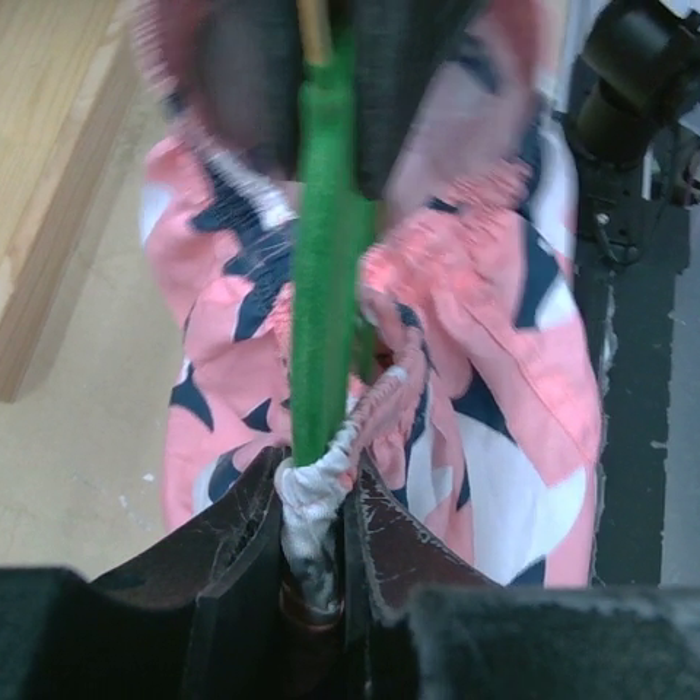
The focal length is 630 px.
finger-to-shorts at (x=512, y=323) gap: 9.1 centimeters
